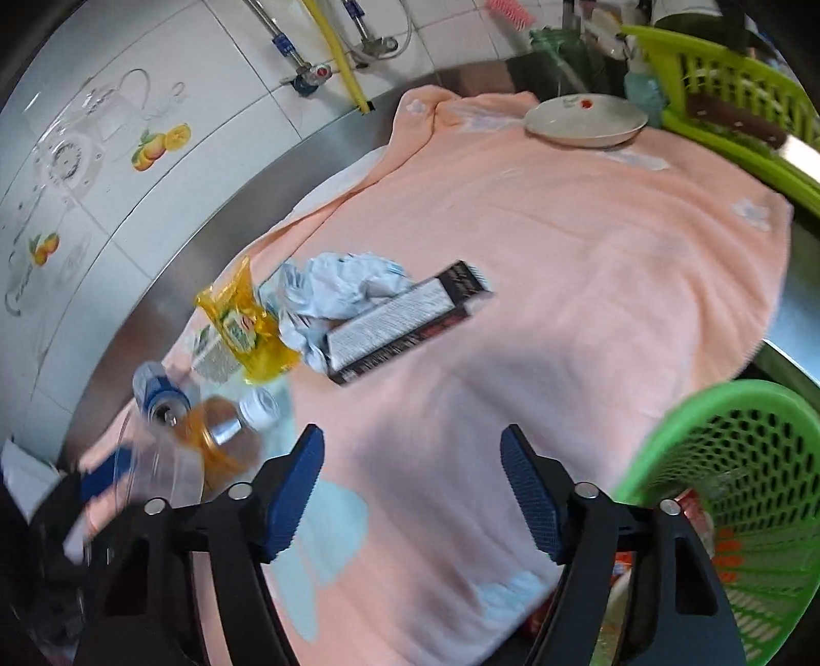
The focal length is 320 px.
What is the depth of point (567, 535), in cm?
5.9
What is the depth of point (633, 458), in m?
0.134
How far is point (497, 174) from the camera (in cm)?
31.7
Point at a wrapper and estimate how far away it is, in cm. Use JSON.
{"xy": [246, 323], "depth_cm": 24.2}
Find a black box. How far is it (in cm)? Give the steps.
Location: (405, 323)
Opposite edges: (328, 363), (484, 277)
Size in the image = √((484 − 328)² + (363 − 277)²) = 178 px
Physical size ≈ 12.9 cm
Distance from the camera = focal length × physical size / size in the image = 320 × 12.9 / 178 = 23.2 cm
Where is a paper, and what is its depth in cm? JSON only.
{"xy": [349, 286], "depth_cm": 24.0}
